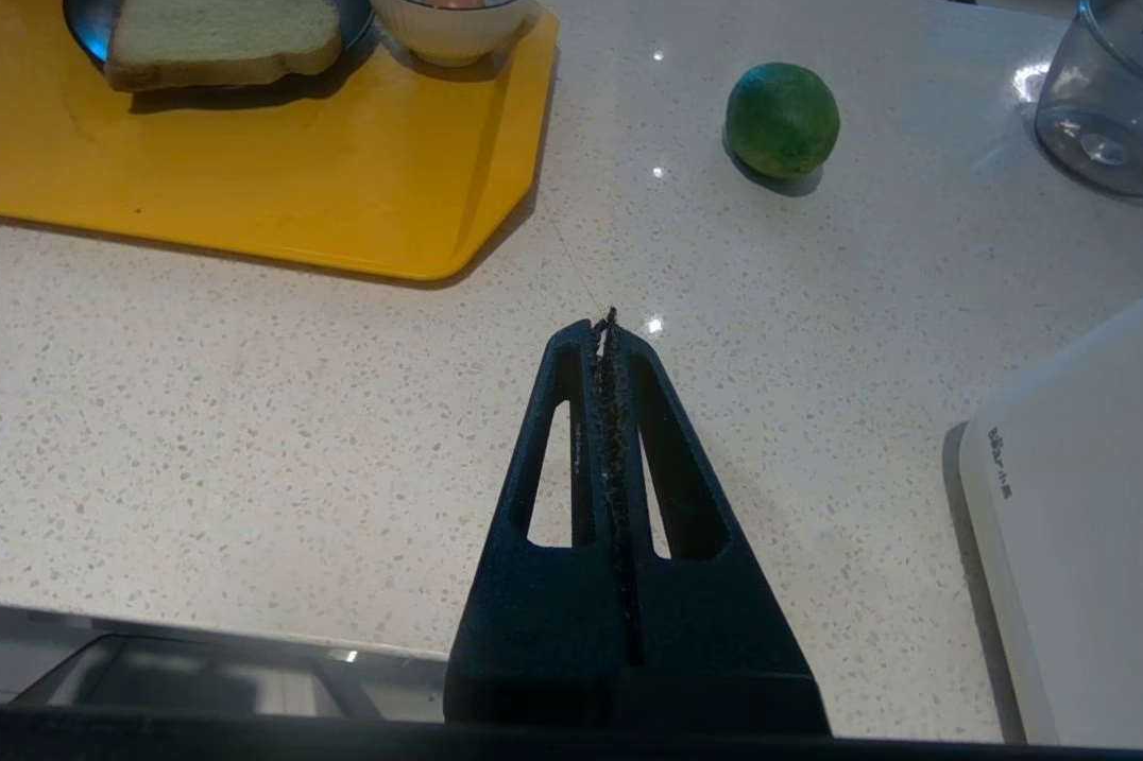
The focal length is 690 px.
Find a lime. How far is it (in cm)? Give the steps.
Position in the image: (780, 104)
Endpoints: (727, 102), (836, 138)
Size in the image = √((836 − 727)² + (138 − 102)²) = 115 px
Actual size ≈ 7.1 cm
Distance from the camera = focal length × actual size / size in the image = 690 × 7.1 / 115 = 42.6 cm
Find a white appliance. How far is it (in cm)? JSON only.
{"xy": [1082, 456], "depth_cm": 26.6}
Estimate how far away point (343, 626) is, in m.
0.288
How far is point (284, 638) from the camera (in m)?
0.283
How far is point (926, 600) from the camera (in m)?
0.318
